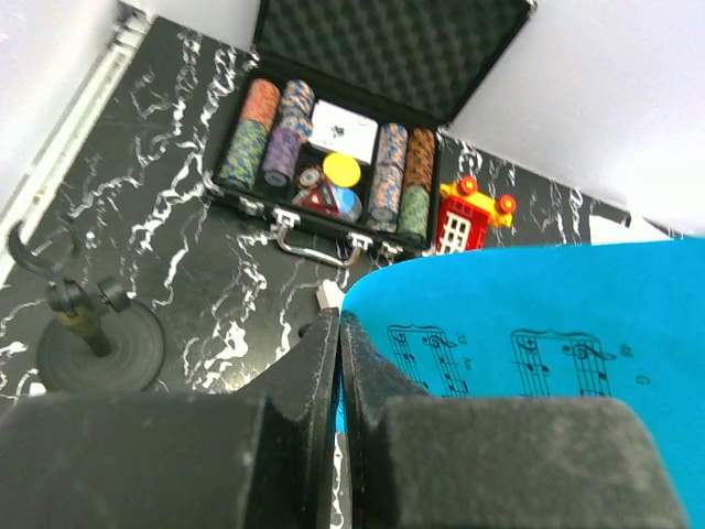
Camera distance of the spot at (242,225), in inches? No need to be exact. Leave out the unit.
21
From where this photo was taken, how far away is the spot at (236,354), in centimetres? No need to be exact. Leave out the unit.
47
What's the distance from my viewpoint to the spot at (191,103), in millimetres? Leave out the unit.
570
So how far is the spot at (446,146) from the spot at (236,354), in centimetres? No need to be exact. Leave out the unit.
46
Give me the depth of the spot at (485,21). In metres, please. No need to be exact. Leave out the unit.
0.51
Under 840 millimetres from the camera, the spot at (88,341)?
yes
